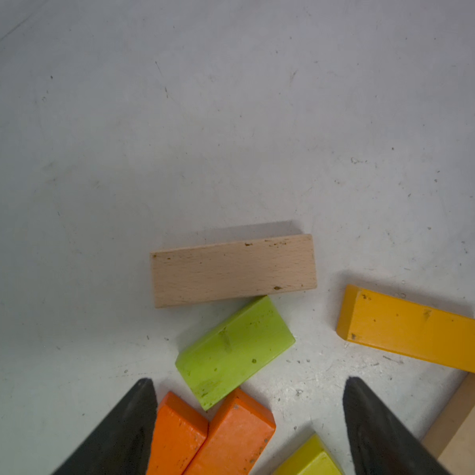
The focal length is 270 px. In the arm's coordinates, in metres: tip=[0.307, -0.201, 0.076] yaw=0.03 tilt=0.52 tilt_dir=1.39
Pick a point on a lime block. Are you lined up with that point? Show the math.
Lime block: at (234, 352)
Where the gripper would land: (232, 342)
Offset right in the image ~ 0.002 m
Offset up in the image ~ -0.005 m
Image right, in the arm's axes = (cos(yaw), sin(yaw)) = (cos(0.03), sin(0.03)) = (1.000, 0.030)
Image up, in the arm's axes = (-sin(yaw), cos(yaw)) = (-0.030, 1.000)
Move = offset right * image right + offset up * image up = 0.002 * (1.000, 0.030) + (-0.005) * (-0.030, 1.000) = (0.002, -0.005) m
Goal = tip + move = (0.307, -0.201) + (0.002, -0.005) = (0.309, -0.206) m
Distance to move = sqrt(0.002**2 + (-0.005)**2) = 0.005 m
Lined up (within 0.02 m)? 0.005 < 0.02, so yes
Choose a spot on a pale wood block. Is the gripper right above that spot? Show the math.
Pale wood block: at (232, 269)
Where the gripper would land: (232, 342)
Offset right in the image ~ 0.000 m
Offset up in the image ~ 0.037 m
Image right, in the arm's axes = (cos(yaw), sin(yaw)) = (cos(0.03), sin(0.03)) = (1.000, 0.030)
Image up, in the arm's axes = (-sin(yaw), cos(yaw)) = (-0.030, 1.000)
Move = offset right * image right + offset up * image up = 0.000 * (1.000, 0.030) + 0.037 * (-0.030, 1.000) = (-0.001, 0.037) m
Goal = tip + move = (0.307, -0.201) + (-0.001, 0.037) = (0.306, -0.164) m
Distance to move = sqrt((-0.001)**2 + 0.037**2) = 0.037 m
Lined up (within 0.02 m)? 0.037 >= 0.02, so no
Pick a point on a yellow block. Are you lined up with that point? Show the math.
Yellow block: at (310, 458)
Where the gripper would land: (232, 342)
Offset right in the image ~ 0.044 m
Offset up in the image ~ -0.063 m
Image right, in the arm's axes = (cos(yaw), sin(yaw)) = (cos(0.03), sin(0.03)) = (1.000, 0.030)
Image up, in the arm's axes = (-sin(yaw), cos(yaw)) = (-0.030, 1.000)
Move = offset right * image right + offset up * image up = 0.044 * (1.000, 0.030) + (-0.063) * (-0.030, 1.000) = (0.046, -0.062) m
Goal = tip + move = (0.307, -0.201) + (0.046, -0.062) = (0.353, -0.263) m
Distance to move = sqrt(0.046**2 + (-0.062)**2) = 0.077 m
Lined up (within 0.02 m)? 0.077 >= 0.02, so no
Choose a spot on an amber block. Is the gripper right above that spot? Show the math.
Amber block: at (415, 329)
Where the gripper would land: (232, 342)
Offset right in the image ~ 0.105 m
Offset up in the image ~ 0.004 m
Image right, in the arm's axes = (cos(yaw), sin(yaw)) = (cos(0.03), sin(0.03)) = (1.000, 0.030)
Image up, in the arm's axes = (-sin(yaw), cos(yaw)) = (-0.030, 1.000)
Move = offset right * image right + offset up * image up = 0.105 * (1.000, 0.030) + 0.004 * (-0.030, 1.000) = (0.105, 0.007) m
Goal = tip + move = (0.307, -0.201) + (0.105, 0.007) = (0.412, -0.194) m
Distance to move = sqrt(0.105**2 + 0.007**2) = 0.105 m
Lined up (within 0.02 m)? 0.105 >= 0.02, so no
